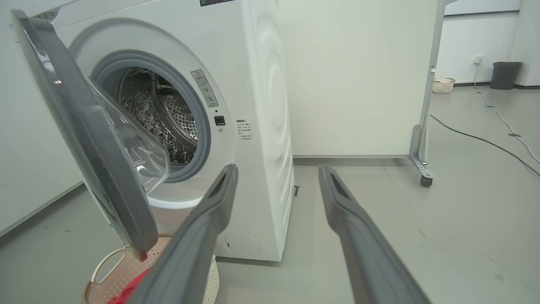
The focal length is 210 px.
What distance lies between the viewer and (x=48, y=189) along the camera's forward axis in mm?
980

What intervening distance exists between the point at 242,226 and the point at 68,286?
61.0 cm

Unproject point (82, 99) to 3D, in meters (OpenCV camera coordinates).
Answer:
(-0.217, -0.080, 0.236)

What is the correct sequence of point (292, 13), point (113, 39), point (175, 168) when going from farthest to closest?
point (292, 13) → point (175, 168) → point (113, 39)

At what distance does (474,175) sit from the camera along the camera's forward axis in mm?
869

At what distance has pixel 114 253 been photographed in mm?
546

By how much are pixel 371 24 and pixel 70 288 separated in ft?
4.50

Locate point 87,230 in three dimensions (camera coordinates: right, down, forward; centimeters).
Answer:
(-79.6, 27.5, 89.2)

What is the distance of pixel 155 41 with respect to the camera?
1.284 feet

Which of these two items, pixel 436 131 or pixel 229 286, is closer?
pixel 229 286

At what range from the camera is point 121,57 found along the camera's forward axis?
1.386 feet

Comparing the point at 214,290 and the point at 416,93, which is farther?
the point at 416,93

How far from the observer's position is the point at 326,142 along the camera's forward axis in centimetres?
104.0

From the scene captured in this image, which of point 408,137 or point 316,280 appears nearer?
point 316,280

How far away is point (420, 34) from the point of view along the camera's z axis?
72.3 centimetres

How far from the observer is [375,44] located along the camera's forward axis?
786 mm

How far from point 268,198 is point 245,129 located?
0.18 metres

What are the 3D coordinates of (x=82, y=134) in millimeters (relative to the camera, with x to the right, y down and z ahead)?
(-211, -38, 230)

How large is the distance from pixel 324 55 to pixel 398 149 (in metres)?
0.55

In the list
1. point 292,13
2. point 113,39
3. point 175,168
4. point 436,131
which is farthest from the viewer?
point 436,131

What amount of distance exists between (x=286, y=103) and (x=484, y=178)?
89.9 cm

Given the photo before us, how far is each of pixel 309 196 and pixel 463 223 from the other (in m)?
0.54

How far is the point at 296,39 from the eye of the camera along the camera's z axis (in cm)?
84.7
